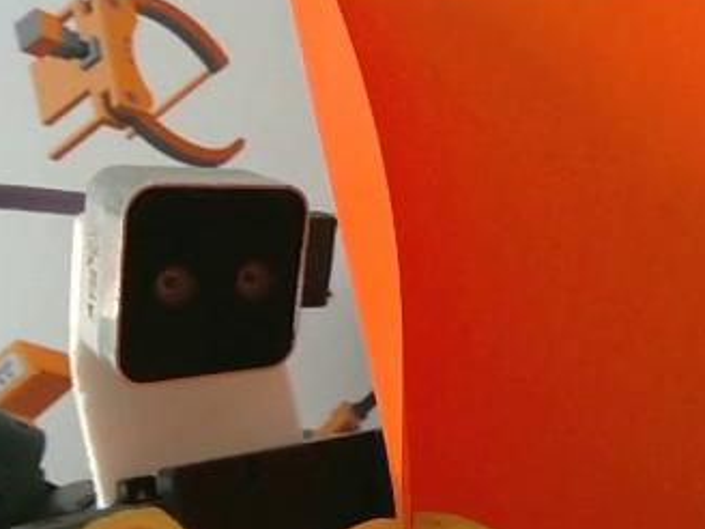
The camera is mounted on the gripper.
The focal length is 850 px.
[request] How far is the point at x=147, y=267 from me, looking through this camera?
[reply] 17.5 cm
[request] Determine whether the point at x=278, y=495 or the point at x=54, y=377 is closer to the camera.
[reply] The point at x=278, y=495
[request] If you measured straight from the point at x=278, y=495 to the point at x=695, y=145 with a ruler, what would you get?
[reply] 11.8 cm
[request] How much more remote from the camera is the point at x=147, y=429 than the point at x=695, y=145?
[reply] 8.0 cm
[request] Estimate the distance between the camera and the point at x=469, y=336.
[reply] 11.2 cm
